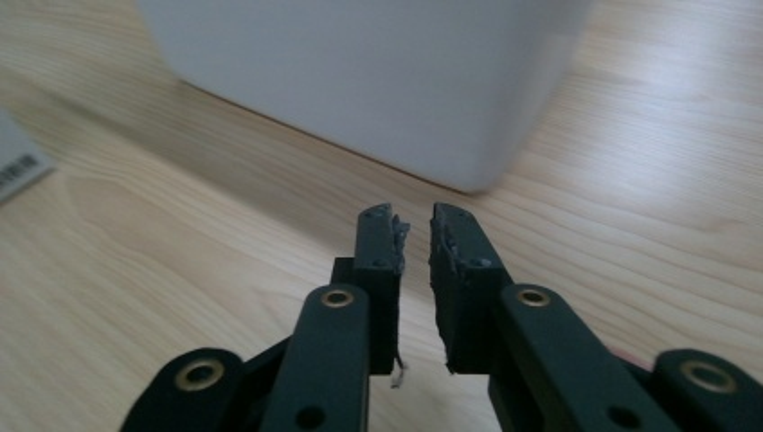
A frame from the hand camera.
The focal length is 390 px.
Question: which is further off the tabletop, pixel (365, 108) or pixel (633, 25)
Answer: Pixel (365, 108)

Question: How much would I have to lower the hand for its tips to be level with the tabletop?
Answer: Approx. 42 millimetres

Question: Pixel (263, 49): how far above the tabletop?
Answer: Approx. 46 millimetres

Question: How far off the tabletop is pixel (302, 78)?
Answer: Approx. 36 millimetres

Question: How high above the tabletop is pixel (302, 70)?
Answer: Approx. 41 millimetres

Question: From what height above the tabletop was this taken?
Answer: Approx. 132 millimetres

